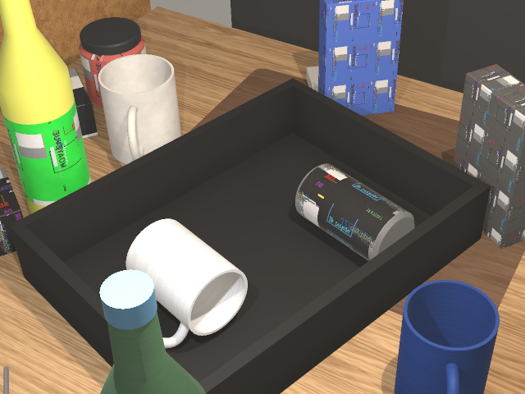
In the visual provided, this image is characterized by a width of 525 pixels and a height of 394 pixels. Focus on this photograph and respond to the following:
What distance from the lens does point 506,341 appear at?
0.815m

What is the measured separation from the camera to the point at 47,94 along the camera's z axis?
33.29 inches

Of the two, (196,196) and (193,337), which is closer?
(193,337)

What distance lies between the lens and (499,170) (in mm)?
871

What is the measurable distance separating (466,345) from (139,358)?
385 mm

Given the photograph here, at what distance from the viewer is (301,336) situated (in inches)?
29.59

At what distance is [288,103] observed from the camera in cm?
105.1

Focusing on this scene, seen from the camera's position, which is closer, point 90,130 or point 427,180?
point 427,180

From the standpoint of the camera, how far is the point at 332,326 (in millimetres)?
784

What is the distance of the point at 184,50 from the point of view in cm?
126.4

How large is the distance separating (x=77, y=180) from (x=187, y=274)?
0.725ft

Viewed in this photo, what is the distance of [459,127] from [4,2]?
48.7 centimetres

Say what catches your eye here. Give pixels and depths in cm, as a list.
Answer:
- can (351, 211): 87.5 cm

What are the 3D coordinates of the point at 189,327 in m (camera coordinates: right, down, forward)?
(-0.068, 0.121, 0.780)

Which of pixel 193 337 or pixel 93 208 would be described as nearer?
pixel 193 337

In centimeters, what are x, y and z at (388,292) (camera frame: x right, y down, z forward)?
(12.5, 9.5, 83.1)

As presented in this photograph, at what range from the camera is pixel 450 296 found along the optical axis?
0.739m

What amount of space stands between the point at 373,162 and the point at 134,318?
0.575 meters
